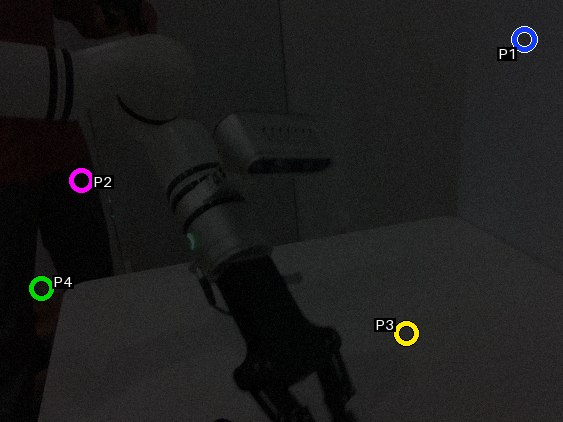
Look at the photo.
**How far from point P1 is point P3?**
Just about 37.8 centimetres.

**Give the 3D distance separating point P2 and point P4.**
Roughly 91.1 centimetres in a straight line.

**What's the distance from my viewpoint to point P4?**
It's roughly 193.1 centimetres from the lens.

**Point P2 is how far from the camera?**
120.0 centimetres.

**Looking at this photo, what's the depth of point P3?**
Somewhere near 55.2 centimetres.

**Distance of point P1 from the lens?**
64.0 centimetres, roughly.

